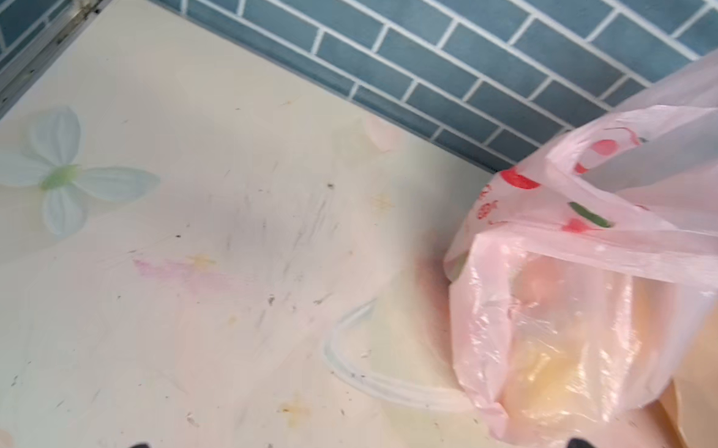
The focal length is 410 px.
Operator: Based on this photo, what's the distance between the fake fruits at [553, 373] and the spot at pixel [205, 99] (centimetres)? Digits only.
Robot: 40.1
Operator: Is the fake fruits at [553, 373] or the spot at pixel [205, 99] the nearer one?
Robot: fake fruits at [553, 373]
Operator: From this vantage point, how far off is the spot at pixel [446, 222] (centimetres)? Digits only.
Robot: 48.2
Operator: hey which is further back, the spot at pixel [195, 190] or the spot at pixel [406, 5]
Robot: spot at pixel [406, 5]
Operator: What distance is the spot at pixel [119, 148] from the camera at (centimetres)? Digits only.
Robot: 36.6
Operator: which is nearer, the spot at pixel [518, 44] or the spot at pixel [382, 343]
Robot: spot at pixel [382, 343]
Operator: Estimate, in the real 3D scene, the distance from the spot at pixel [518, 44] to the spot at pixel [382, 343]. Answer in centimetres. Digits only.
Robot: 32.7
